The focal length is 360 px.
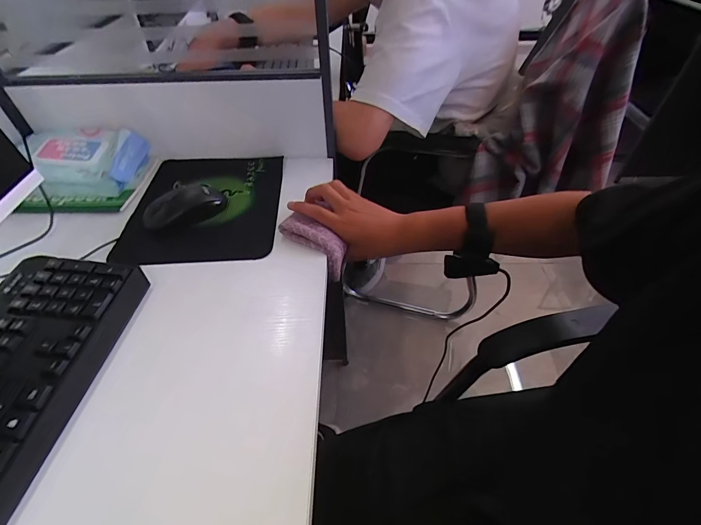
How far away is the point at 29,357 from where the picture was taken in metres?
0.336

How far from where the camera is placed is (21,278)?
0.401 metres

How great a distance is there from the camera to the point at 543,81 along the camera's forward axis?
0.702 m

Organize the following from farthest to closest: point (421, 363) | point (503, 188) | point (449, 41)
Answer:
1. point (421, 363)
2. point (503, 188)
3. point (449, 41)

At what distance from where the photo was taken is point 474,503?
0.356 metres

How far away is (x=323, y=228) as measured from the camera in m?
0.468

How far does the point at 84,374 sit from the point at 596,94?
2.889 ft

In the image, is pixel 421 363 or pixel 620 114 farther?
pixel 421 363

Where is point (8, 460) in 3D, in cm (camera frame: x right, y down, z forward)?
(-27.0, 15.7, 28.2)

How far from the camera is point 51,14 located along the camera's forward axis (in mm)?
677

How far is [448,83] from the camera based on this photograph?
672 mm

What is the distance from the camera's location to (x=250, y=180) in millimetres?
570

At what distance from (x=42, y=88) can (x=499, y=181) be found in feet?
2.748

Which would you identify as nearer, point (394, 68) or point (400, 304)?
point (394, 68)

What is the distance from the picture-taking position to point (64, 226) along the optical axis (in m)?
0.500

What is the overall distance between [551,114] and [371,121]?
1.259 ft

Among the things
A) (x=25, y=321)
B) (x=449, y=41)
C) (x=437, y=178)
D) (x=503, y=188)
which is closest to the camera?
(x=25, y=321)

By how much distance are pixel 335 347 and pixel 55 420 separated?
835 mm

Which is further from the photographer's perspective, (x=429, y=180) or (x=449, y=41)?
(x=429, y=180)

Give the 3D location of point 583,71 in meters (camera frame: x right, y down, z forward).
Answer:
(0.425, -0.348, 0.650)

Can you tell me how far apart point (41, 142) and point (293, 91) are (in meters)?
0.402

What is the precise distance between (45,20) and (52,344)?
2.324 feet

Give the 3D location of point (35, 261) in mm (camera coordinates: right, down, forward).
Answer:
(-370, -1, 419)
